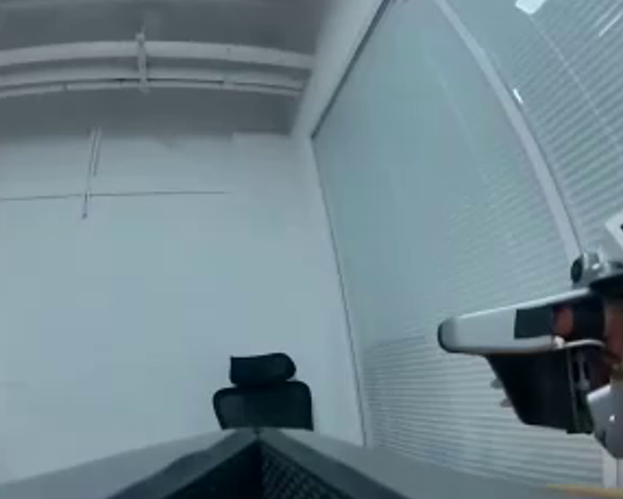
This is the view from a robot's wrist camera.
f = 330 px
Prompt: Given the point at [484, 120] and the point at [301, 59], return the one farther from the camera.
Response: The point at [301, 59]

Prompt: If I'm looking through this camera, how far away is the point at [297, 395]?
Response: About 1.53 m

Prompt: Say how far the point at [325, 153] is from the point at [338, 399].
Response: About 1.31 m

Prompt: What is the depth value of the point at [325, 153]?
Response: About 1.78 m

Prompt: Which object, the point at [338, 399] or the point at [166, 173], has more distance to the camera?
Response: The point at [166, 173]

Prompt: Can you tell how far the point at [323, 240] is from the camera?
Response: About 1.77 m

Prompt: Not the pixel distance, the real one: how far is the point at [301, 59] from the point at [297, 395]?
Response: About 1.86 m

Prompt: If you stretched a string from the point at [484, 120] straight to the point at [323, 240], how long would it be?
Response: About 1.04 m

